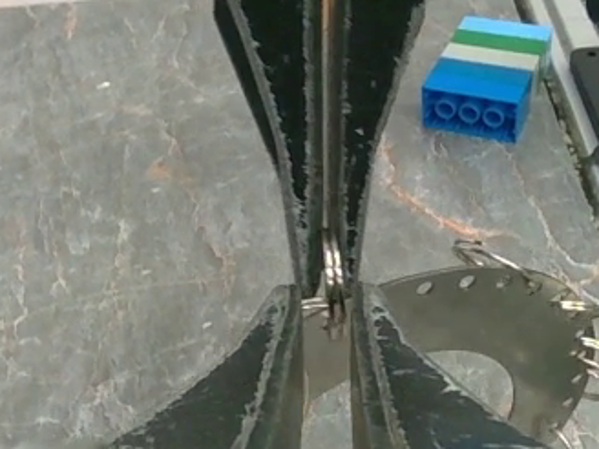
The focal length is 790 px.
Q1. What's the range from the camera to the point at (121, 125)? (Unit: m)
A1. Around 0.567m

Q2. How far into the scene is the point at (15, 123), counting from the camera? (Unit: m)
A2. Around 0.586m

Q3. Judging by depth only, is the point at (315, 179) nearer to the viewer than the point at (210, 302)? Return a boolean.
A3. True

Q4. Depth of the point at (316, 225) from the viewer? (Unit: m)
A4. Around 0.158m

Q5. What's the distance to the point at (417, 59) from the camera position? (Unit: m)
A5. Around 0.589m

